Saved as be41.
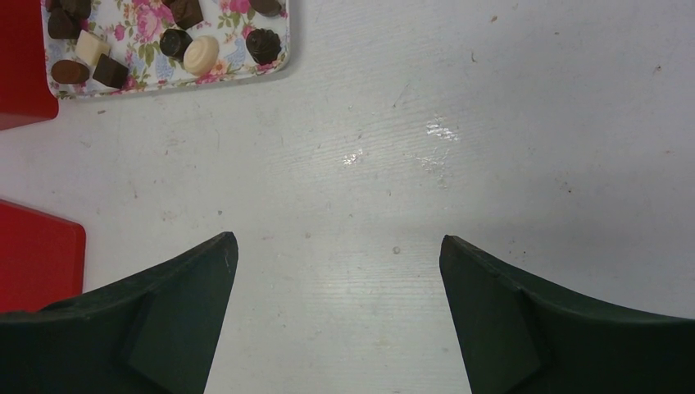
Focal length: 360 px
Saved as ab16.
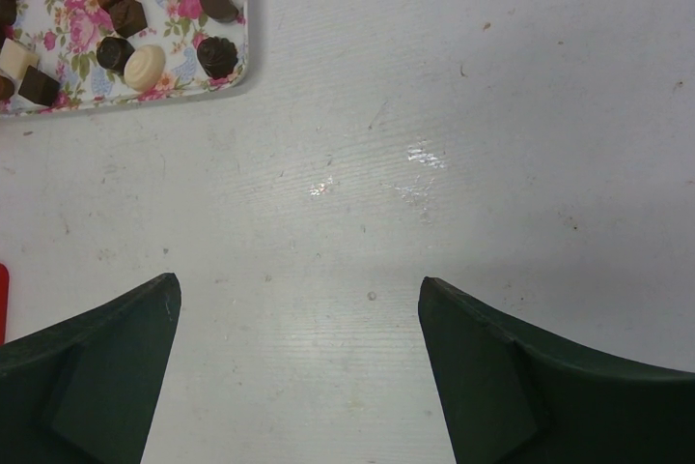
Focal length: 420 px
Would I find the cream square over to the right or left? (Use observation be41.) Left.
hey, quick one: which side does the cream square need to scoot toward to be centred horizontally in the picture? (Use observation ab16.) Right.
